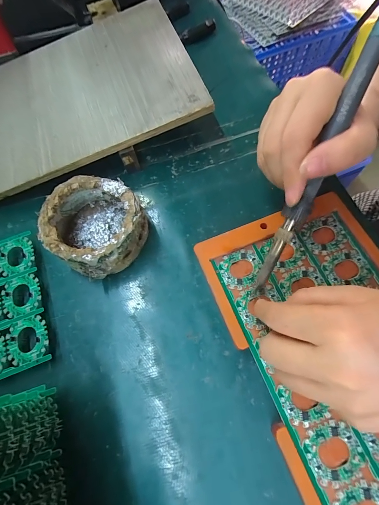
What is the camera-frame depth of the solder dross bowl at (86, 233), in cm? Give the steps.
Edge pixels: (37, 227), (148, 227)
Physical size parallel to the image plane: about 10.1 cm
Size in the image = 148 - 37 = 111 px
Focal length: about 260 px
Distance = focal length * physical size / size in the image = 260 * 10.1 / 111 = 23.7 cm
